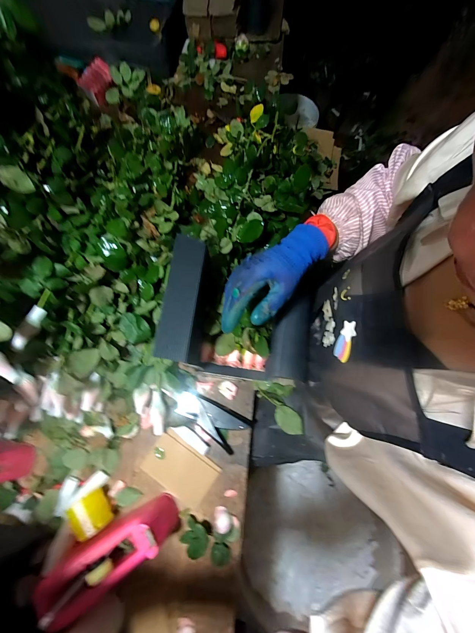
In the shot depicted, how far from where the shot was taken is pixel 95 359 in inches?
20.22

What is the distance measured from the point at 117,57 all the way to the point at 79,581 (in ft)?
4.17

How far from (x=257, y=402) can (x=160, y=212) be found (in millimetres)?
482

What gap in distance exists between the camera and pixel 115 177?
2.128 ft

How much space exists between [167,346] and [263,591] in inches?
37.03

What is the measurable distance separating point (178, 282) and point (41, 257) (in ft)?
0.90

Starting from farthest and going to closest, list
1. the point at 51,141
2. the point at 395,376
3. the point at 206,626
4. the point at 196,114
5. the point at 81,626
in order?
the point at 196,114 → the point at 51,141 → the point at 206,626 → the point at 81,626 → the point at 395,376

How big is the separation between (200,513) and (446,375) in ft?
1.63

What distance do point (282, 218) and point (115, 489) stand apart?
671mm

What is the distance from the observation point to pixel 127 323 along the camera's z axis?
52.7 centimetres

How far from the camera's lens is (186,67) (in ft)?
2.76

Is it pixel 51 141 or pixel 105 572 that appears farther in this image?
pixel 51 141

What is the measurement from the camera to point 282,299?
1.220ft

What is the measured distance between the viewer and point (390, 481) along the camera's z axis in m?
0.27

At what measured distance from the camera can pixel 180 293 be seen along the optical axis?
0.43 m

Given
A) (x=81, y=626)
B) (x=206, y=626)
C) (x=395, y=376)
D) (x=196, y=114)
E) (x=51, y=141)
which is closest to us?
(x=395, y=376)

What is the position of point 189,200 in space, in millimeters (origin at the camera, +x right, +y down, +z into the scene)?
(-120, -293, 671)

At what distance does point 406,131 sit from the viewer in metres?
1.81

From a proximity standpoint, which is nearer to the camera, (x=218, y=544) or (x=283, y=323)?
(x=283, y=323)

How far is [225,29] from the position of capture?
0.84 meters

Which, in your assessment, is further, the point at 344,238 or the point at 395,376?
the point at 344,238

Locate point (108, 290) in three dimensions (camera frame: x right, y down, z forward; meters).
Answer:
(-0.260, -0.052, 0.536)

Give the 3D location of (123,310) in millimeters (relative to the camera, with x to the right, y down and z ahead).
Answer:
(-236, -12, 552)
